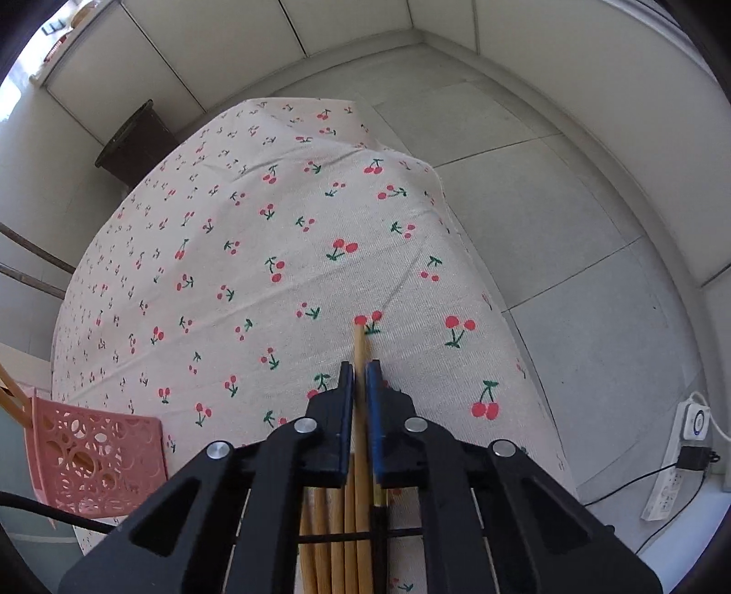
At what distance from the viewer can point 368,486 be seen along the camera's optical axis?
10.4cm

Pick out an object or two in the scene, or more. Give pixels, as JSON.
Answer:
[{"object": "pink basket", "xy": [92, 457]}]

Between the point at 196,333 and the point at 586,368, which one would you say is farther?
the point at 586,368

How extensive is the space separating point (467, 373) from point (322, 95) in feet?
2.951

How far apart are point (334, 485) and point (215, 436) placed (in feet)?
0.353

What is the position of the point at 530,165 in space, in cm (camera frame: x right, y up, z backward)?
(33.4, 26.8, -43.3)

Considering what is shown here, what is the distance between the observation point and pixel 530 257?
1.253ft

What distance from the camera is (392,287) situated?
13.8 cm

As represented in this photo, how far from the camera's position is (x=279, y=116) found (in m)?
0.238

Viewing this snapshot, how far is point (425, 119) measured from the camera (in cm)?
54.0

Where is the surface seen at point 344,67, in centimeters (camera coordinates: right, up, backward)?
(-5.9, 84.4, -75.1)

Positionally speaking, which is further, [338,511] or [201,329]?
[201,329]

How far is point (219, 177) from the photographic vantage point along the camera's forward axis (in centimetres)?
20.2

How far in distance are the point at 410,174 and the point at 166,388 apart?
0.227 m

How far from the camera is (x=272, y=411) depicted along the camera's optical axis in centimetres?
13.2

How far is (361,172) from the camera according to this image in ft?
0.568

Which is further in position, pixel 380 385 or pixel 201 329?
pixel 201 329

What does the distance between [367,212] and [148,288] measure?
0.186 metres
